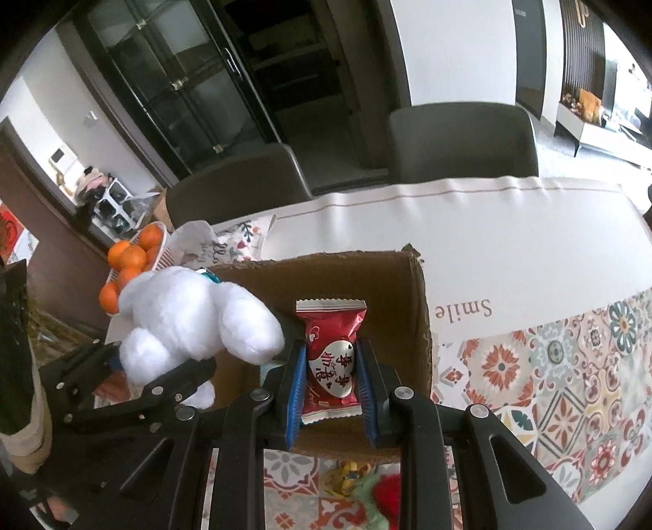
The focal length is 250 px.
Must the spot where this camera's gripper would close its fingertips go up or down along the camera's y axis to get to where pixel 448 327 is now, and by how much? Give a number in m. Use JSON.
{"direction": "down", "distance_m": 0.022}

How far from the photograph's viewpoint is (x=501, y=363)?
0.802 feet

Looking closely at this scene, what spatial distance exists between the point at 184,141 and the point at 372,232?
1.49 meters

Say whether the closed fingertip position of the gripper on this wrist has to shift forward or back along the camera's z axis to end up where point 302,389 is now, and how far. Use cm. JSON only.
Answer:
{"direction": "back", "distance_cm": 3.1}

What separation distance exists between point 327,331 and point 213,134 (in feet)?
5.11

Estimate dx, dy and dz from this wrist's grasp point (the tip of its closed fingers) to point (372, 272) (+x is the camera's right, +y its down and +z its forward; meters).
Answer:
(0.034, -0.043, 0.075)

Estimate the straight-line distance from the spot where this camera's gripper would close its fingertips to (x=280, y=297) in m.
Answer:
0.14

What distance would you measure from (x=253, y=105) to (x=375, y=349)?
1320 millimetres

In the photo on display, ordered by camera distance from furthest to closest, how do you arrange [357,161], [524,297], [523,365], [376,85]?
[357,161] → [376,85] → [524,297] → [523,365]

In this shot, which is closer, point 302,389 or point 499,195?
point 302,389

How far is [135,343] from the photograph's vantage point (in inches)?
4.19

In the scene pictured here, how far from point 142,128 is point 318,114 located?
1826 millimetres

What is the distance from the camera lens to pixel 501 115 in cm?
35.1

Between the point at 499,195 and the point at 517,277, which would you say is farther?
the point at 499,195

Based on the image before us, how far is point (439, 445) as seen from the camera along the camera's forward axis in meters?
0.05

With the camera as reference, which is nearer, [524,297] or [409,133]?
[524,297]

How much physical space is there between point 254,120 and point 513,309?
4.665ft

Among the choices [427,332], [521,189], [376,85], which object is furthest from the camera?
[376,85]

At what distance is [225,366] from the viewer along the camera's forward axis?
28.9cm

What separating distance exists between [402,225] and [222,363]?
0.33 metres

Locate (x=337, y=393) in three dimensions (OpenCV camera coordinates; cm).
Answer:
(0.4, 5.2, 10.8)

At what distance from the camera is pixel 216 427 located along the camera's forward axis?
6.5 centimetres

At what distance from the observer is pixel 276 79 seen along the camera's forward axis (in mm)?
2195

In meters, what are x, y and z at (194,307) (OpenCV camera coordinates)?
(-0.074, 0.015, 0.124)

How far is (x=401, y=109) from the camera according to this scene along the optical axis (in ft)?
1.27

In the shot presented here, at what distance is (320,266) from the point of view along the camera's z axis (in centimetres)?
20.5

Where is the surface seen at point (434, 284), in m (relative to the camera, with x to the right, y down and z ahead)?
(0.143, 0.005, 0.323)
